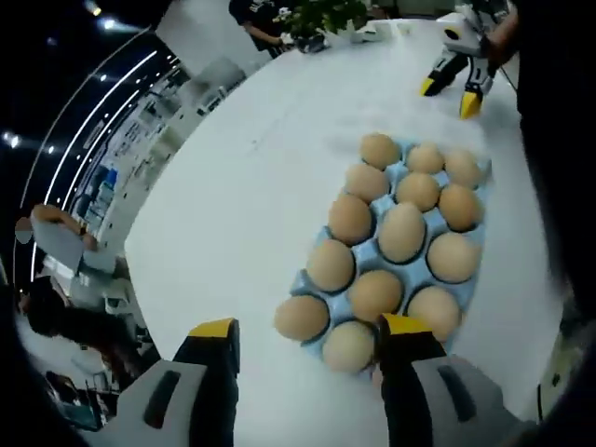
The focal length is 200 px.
Query: How far apart, point to point, are the white table @ (234, 196) and the blue egg tray @ (303, 281)?
[1] 23 centimeters
[2] 39 centimeters
[3] 14 centimeters
Result: [1]
Query: Which of the spot at (347, 128) and the white table @ (234, 196) is at the front, depth-wise?
[1] the white table @ (234, 196)
[2] the spot at (347, 128)
Result: [2]
Query: the spot at (279, 373) vs the spot at (344, 368), which is further away
[1] the spot at (344, 368)
[2] the spot at (279, 373)
Result: [2]
